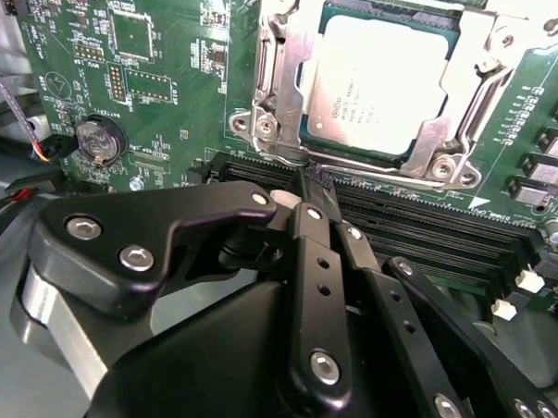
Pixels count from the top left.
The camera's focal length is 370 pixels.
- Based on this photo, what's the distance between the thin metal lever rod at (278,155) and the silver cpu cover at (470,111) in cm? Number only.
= 7.3
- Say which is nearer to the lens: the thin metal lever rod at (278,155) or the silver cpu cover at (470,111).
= silver cpu cover
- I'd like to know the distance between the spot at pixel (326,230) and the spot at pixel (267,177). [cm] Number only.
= 5.9
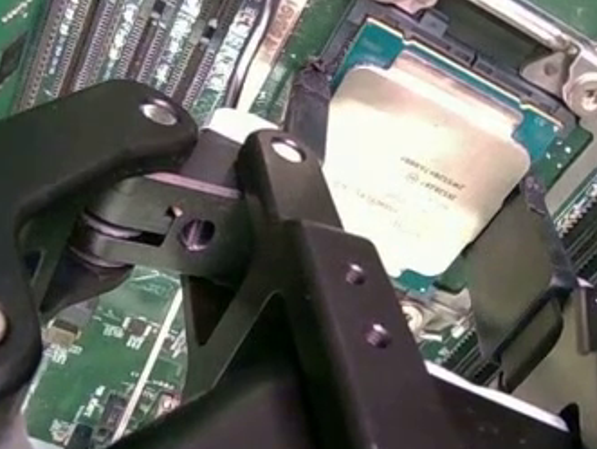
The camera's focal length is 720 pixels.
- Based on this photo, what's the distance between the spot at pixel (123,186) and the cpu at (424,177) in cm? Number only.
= 6.8
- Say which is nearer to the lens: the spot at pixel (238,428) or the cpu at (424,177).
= spot at pixel (238,428)
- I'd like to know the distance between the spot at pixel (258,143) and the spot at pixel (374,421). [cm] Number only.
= 5.3
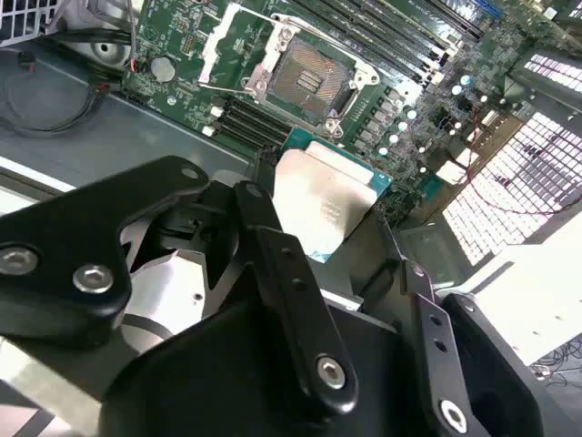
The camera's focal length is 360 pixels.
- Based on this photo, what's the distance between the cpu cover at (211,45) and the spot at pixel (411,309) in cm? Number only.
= 22.3
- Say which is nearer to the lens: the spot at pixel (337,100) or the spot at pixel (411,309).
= spot at pixel (411,309)
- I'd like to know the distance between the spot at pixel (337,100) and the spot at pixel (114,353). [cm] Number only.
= 29.1
